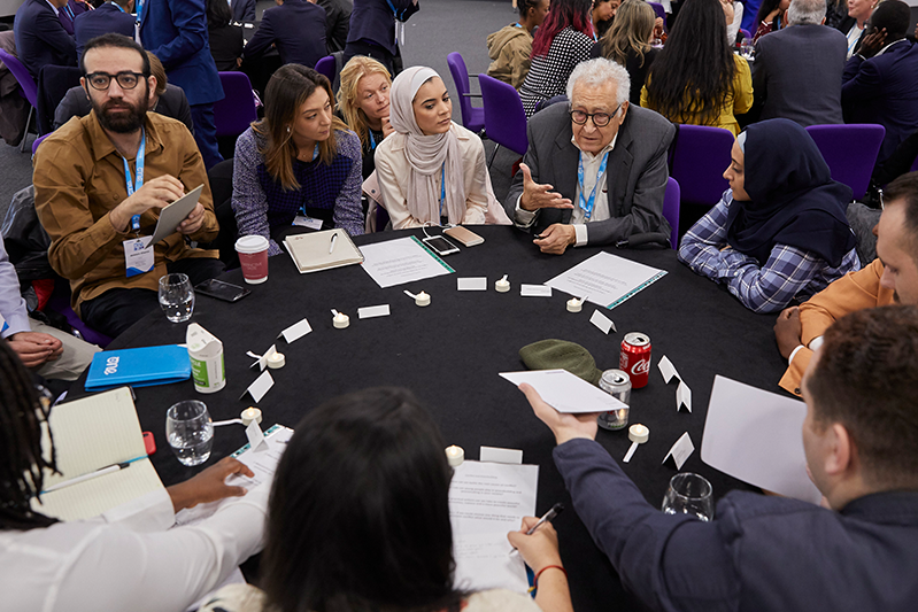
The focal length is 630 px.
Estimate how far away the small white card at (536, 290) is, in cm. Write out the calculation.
Edges: (520, 290), (552, 291)
Physical size parallel to the image plane ≈ 10.5 cm
Size in pixels = √((552 - 520)² + (291 - 290)²) = 32 px
Depth = focal length · physical size / size in pixels = 630 · 10.5 / 32 = 206.7 cm
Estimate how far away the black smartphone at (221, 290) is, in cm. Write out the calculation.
Edges: (198, 284), (244, 297)
Physical size parallel to the image plane ≈ 15.7 cm
Size in pixels = √((244 - 198)² + (297 - 284)²) = 48 px
Depth = focal length · physical size / size in pixels = 630 · 15.7 / 48 = 206.1 cm
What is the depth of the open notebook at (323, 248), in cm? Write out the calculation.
Edges: (290, 256), (356, 245)
Physical size parallel to the image plane ≈ 24.5 cm
Size in pixels = √((356 - 290)² + (256 - 245)²) = 67 px
Depth = focal length · physical size / size in pixels = 630 · 24.5 / 67 = 230.4 cm
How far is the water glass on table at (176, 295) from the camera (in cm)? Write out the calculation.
Edges: (176, 273), (176, 323)
Physical size parallel to the image plane ≈ 15.3 cm
Size in pixels = 323 - 273 = 50 px
Depth = focal length · physical size / size in pixels = 630 · 15.3 / 50 = 192.8 cm
